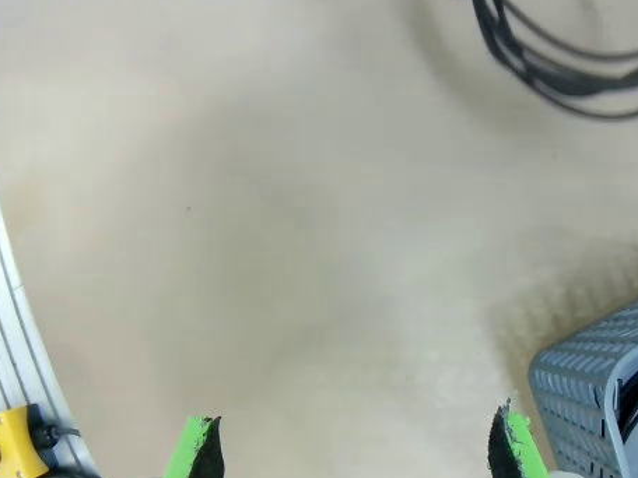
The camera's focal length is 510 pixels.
What depth does the camera see point column 509, row 7 at? Answer: around 0.350m
What depth does the camera see point column 67, row 334 at? Answer: around 0.330m
What depth does the camera see point column 178, row 160 at? Answer: around 0.343m
What depth does the camera see point column 488, row 206 at? Answer: around 0.331m
What depth does the camera see point column 105, row 425 at? Answer: around 0.321m
What depth does the camera see point column 107, row 146 at? Answer: around 0.347m
Depth to point column 515, row 303, please. Answer: around 0.322m
How distant is point column 509, row 7 from point column 107, row 146? Answer: around 0.322m
